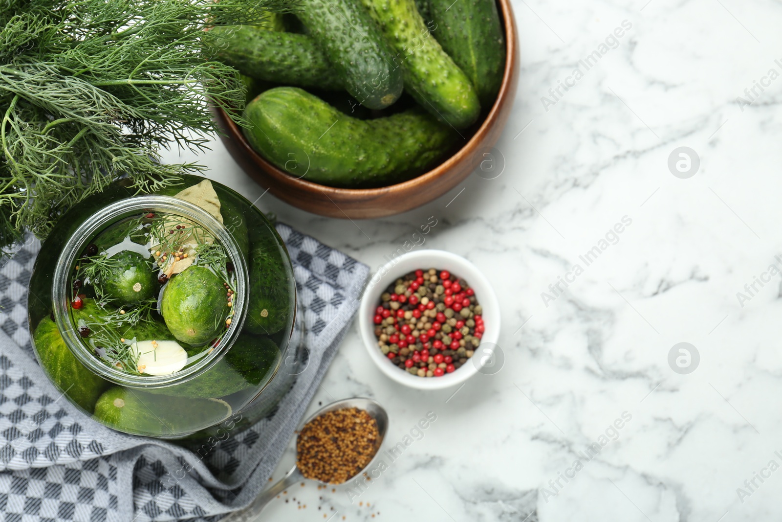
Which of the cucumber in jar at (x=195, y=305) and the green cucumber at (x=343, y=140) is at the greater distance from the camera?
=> The green cucumber.
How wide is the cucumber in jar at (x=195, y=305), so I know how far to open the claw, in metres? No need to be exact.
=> 0.04 m.
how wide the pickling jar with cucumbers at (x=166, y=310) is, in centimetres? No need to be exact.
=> 13 cm.
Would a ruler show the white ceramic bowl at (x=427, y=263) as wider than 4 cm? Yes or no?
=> Yes.
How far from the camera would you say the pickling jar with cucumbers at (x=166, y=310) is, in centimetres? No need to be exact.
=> 37 cm.
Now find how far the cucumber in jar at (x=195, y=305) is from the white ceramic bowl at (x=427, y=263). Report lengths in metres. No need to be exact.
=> 0.20 m.
